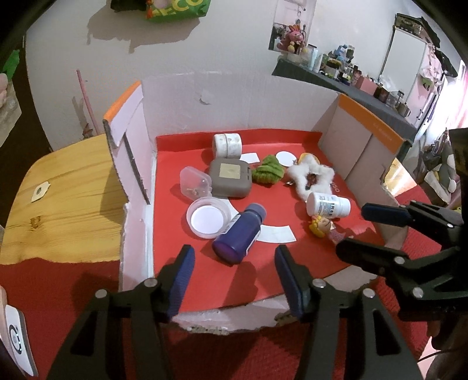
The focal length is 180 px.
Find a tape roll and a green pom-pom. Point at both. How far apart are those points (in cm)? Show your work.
Tape roll: at (226, 144), depth ≈ 19.9 cm
Green pom-pom: at (270, 172), depth ≈ 19.7 cm
Offset in the image plane ≈ 5.9 cm
Depth offset = 19.9 - 19.7 = 0.2 cm
Straight-line distance = √(offset in the image plane² + depth offset²) = √(5.9² + 0.2²) = 5.9 cm
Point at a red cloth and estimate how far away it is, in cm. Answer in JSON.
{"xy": [210, 354], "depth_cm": 10.2}
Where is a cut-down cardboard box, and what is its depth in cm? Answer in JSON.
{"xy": [361, 147], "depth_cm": 19.3}
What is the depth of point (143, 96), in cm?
15.6
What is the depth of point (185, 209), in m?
0.177
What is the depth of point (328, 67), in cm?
82.5
